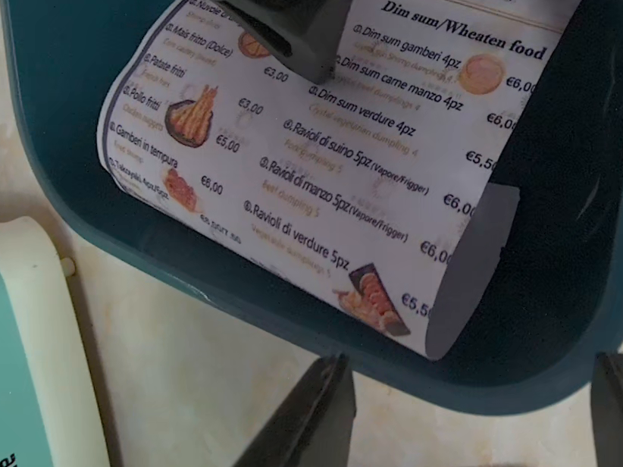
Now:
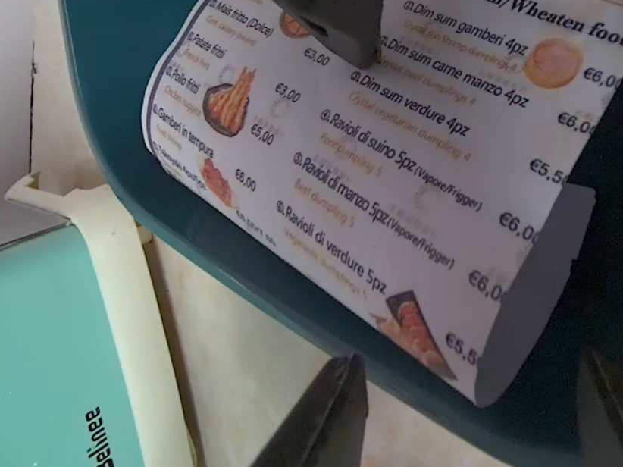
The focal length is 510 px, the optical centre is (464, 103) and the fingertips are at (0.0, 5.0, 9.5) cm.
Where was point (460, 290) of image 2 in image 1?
[414, 258]
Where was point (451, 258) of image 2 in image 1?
[405, 234]
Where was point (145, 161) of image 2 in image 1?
[94, 179]
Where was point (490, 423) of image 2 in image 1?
[439, 377]
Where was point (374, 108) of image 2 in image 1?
[332, 116]
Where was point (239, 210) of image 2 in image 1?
[204, 214]
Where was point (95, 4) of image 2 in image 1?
[43, 29]
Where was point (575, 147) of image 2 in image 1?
[501, 140]
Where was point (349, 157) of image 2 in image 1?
[312, 158]
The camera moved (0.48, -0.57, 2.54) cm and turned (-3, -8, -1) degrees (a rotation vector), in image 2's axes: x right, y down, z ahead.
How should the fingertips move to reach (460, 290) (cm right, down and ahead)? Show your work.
In image 1: (414, 258)
Lens distortion: small
Corrected for the turn = (414, 258) rotated by (3, 8, 1) degrees = (483, 228)
Shift in y = 228 − 290 = -62 px
Pixels from centre = 228 − 103 = 125 px
Depth = (focal length × move down − pixels from centre × move ahead) / shift = (510 × (-0.57) − 125 × 2.54) / (-62) = (-290.7 − 317.5) / (-62) = -608.2 / (-62) = 9.8 cm
Right of the camera ≈ -0.1 cm
Down from the camera ≈ 3.4 cm
Offset = (right, down, depth) − fingertips = (-0.1, 3.4, 9.8) − (0.0, 5.0, 9.5) = (-0.1, -1.6, 0.3) cm
Would the fingertips close on that exact spot? maybe
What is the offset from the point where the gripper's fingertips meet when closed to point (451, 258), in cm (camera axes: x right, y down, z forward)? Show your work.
In image 1: (405, 234)
Lens distortion: small
Corrected for the turn = (405, 234) rotated by (3, 8, 1) degrees = (475, 205)
Shift in y = 205 − 258 = -53 px
Pixels from centre = 205 − 103 = 102 px
Depth = (focal length × move down − pixels from centre × move ahead) / shift = (510 × (-0.57) − 102 × 2.54) / (-53) = (-290.7 − 259.08) / (-53) = -549.78 / (-53) = 10.4 cm
Right of the camera ≈ -0.3 cm
Down from the camera ≈ 3.0 cm
Offset = (right, down, depth) − fingertips = (-0.3, 3.0, 10.4) − (0.0, 5.0, 9.5) = (-0.3, -2.0, 0.9) cm
Would the fingertips close on that exact spot? no
